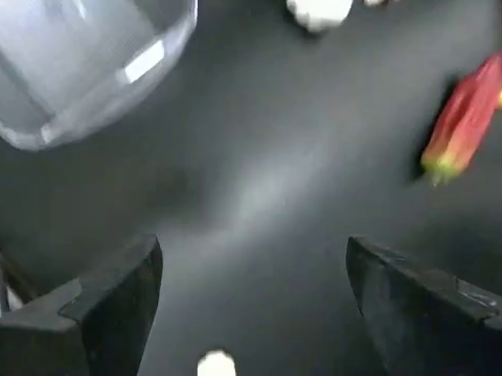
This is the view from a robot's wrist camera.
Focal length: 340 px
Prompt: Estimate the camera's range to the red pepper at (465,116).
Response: 13.2 inches

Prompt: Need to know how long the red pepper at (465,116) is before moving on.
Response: 5.5 inches

